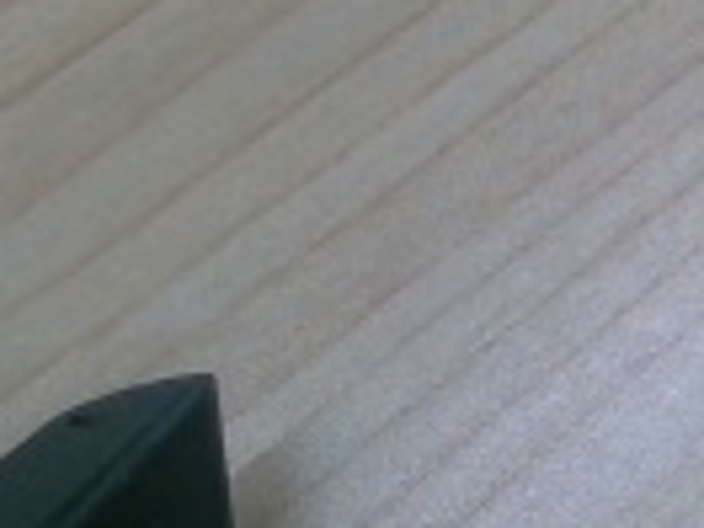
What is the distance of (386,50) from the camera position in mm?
128

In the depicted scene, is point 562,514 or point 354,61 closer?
point 562,514

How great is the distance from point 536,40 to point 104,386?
0.185 feet

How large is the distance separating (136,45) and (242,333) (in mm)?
35

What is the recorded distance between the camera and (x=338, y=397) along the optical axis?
0.371 feet

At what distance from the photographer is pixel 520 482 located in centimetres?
10.7

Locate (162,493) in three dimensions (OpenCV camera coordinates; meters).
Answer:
(-0.012, 0.016, 0.081)

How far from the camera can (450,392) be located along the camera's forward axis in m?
0.112

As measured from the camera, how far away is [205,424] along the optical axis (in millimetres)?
87

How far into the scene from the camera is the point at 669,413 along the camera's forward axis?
10.7 centimetres

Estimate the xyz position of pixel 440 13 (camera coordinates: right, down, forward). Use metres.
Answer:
(0.010, -0.027, 0.129)

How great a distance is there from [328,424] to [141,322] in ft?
0.070

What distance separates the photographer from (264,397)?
11.5 cm

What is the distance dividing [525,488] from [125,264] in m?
0.046

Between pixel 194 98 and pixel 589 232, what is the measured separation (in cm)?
4.4

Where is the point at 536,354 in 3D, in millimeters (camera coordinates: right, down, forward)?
(18, 9, 112)

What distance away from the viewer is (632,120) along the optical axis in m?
0.120

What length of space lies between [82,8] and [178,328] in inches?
1.54

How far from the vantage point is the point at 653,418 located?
0.350 ft
